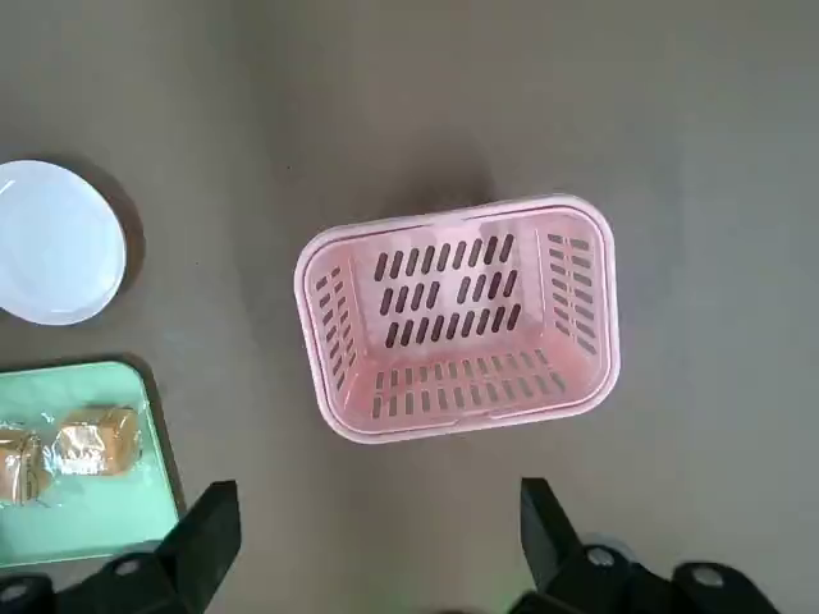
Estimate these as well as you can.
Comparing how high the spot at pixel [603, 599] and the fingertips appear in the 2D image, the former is lower.
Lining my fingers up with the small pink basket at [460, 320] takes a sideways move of 65 millimetres right.
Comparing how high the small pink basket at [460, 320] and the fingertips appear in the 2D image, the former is higher.
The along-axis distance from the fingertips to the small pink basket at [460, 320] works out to 435 millimetres.
